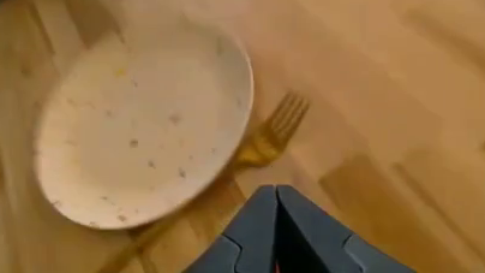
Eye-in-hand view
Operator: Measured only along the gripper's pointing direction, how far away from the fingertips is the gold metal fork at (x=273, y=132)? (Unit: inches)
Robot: Counting only the direction the gripper points, the gold metal fork at (x=273, y=132) is ahead of the jaw tips by 7.2 inches.
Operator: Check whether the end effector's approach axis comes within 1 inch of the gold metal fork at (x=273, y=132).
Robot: no
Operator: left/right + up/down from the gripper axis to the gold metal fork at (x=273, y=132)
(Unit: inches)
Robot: To line the gripper up with the gold metal fork at (x=273, y=132) in its own frame, it should move 0.5 inches to the right and 1.9 inches down.
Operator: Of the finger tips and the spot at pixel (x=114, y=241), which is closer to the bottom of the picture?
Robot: The spot at pixel (x=114, y=241) is closer to the bottom edge than the finger tips.
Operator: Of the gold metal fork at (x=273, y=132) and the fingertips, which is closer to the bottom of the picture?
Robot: The fingertips are nearer the bottom of the picture than the gold metal fork at (x=273, y=132).
